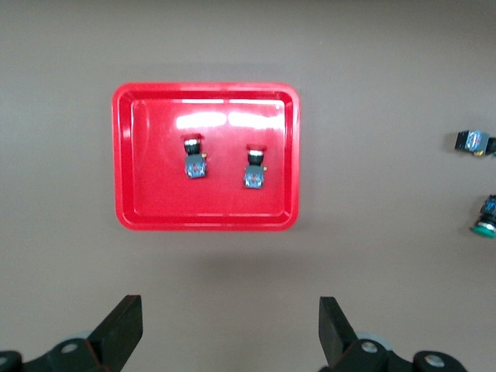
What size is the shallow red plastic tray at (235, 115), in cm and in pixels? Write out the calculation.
True size ~ 33.0 cm
Opposite edges: (114, 156), (298, 156)
Size in the image = 298 - 114 = 184 px
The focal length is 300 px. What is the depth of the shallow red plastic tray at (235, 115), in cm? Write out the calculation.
Depth = focal length * true size / size in the image = 300 * 33.0 / 184 = 53.8 cm
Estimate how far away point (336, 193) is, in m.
0.570
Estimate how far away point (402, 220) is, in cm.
57.5
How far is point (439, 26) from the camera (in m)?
0.539
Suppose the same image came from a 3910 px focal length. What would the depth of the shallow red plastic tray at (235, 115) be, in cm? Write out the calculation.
Depth = focal length * true size / size in the image = 3910 * 33.0 / 184 = 701.2 cm
